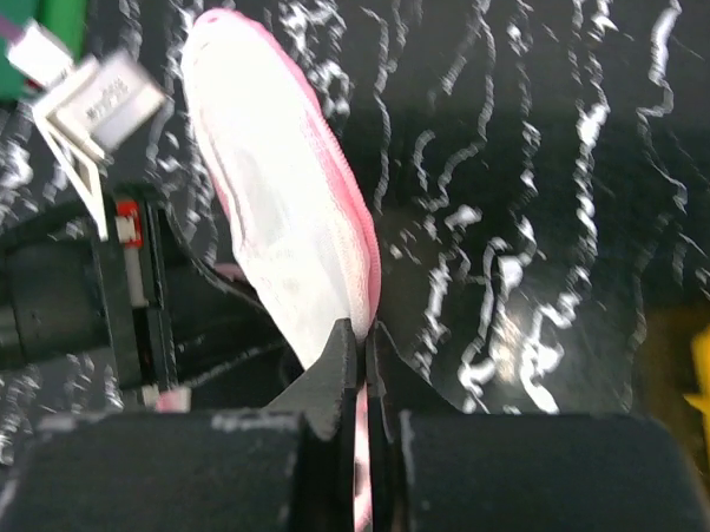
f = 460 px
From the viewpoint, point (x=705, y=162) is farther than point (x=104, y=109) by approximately 9.1 centimeters.
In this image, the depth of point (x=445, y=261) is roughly 32.2 centimeters.
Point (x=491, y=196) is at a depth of 31.6 centimeters.
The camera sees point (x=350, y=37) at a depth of 34.9 centimeters.
